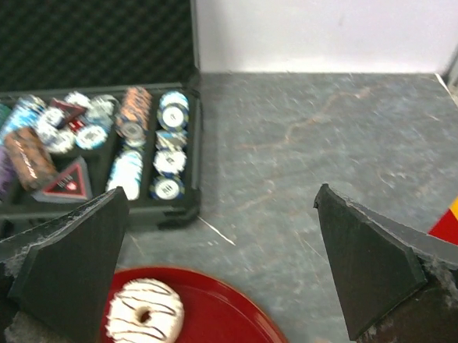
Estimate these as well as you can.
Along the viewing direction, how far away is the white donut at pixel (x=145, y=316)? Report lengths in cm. 32.8 centimetres
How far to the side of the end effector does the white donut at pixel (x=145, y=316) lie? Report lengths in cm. 7.6 centimetres to the left
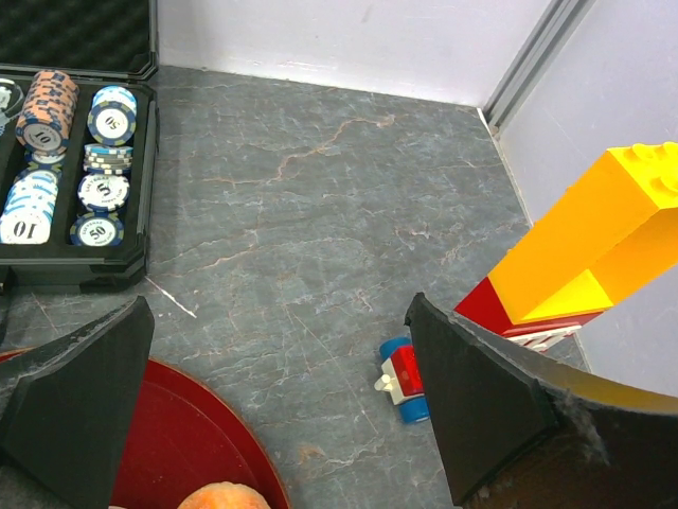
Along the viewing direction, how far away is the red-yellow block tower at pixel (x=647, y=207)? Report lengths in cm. 16.8 centimetres
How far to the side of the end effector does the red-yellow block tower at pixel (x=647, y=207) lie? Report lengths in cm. 13.6 centimetres to the right
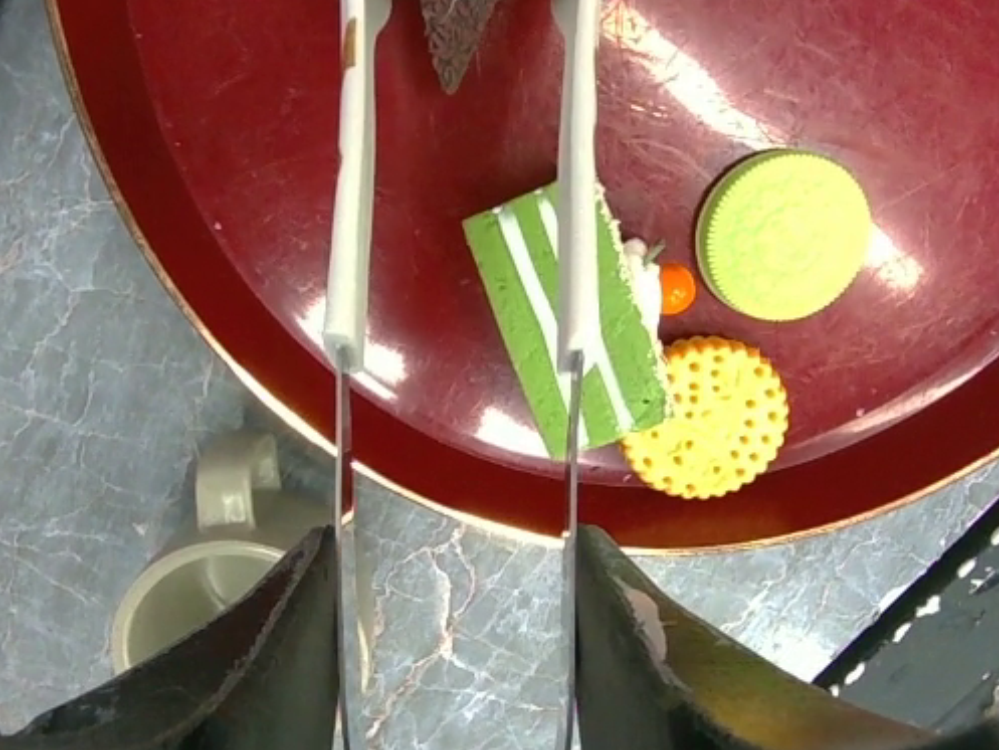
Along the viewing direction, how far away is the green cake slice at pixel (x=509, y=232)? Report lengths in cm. 20.8 centimetres
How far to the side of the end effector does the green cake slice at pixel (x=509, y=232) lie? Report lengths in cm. 1.3 centimetres to the right
